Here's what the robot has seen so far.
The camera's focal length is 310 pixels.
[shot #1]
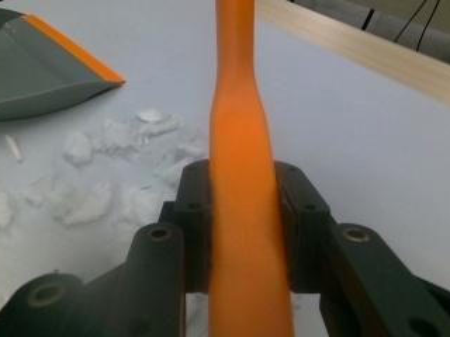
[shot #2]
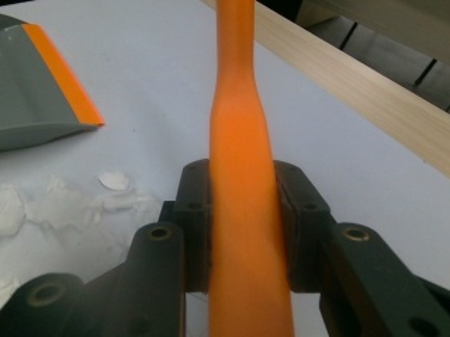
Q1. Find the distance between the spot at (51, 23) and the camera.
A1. 12.2 inches

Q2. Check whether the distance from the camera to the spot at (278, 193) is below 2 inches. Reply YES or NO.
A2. NO

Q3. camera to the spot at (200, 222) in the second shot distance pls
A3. 3.0 inches

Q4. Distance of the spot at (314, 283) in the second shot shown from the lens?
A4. 3.0 inches

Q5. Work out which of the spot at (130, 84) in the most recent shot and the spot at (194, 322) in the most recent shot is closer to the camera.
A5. the spot at (194, 322) in the most recent shot

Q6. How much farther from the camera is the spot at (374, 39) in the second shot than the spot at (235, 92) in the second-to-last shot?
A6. 64.3 inches

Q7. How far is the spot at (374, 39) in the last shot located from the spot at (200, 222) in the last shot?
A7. 78.2 inches

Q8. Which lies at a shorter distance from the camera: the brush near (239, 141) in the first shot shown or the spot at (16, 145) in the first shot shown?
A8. the brush near (239, 141) in the first shot shown

